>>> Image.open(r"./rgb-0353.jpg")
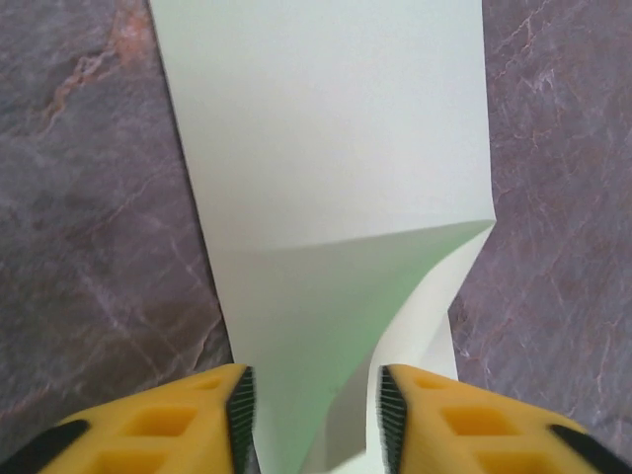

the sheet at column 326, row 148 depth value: 12.7 cm
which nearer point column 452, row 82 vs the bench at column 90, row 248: the bench at column 90, row 248
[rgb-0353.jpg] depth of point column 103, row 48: 9.2 cm
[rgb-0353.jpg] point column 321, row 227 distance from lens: 12.6 cm
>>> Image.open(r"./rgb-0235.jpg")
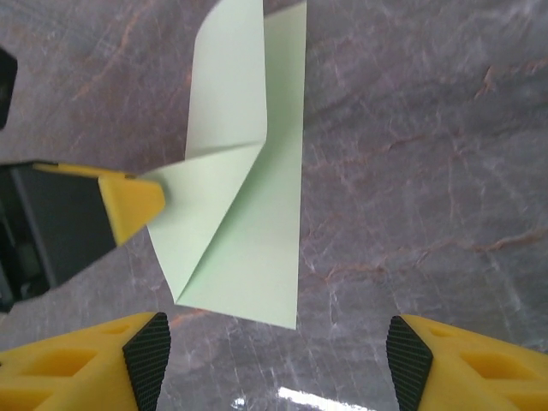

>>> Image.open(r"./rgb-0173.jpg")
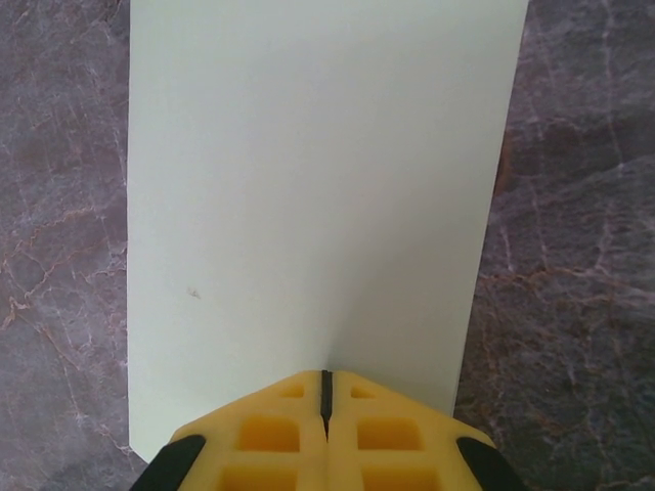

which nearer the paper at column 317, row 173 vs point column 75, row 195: the paper at column 317, row 173
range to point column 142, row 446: 13.1 cm
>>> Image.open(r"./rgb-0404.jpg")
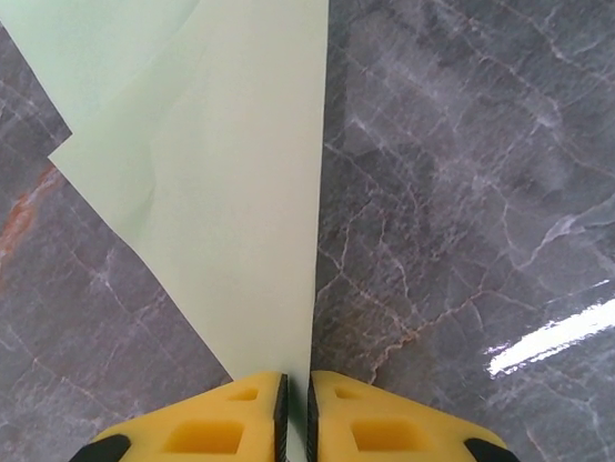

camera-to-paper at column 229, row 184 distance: 9.4 cm
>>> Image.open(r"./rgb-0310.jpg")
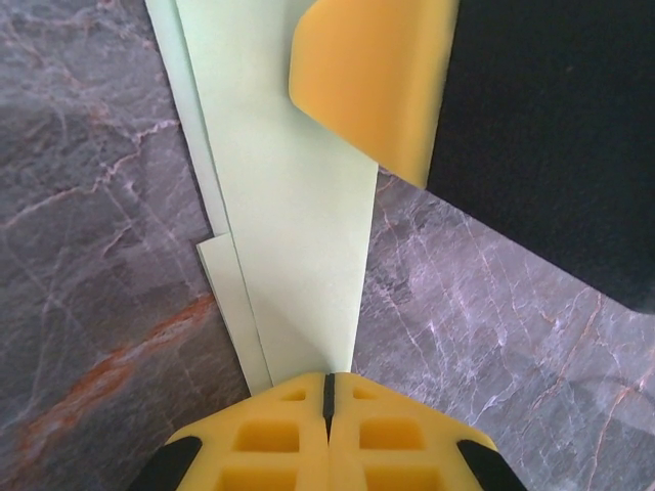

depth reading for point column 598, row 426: 18.7 cm
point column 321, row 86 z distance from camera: 6.9 cm
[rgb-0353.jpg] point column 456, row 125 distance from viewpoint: 16.6 cm
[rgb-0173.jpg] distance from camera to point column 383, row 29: 7.7 cm
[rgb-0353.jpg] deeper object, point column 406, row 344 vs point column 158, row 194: point column 406, row 344
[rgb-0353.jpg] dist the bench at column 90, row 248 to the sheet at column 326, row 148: 7.5 cm
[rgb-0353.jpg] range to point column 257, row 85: 11.4 cm
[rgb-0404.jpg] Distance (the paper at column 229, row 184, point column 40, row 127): 4.8 cm
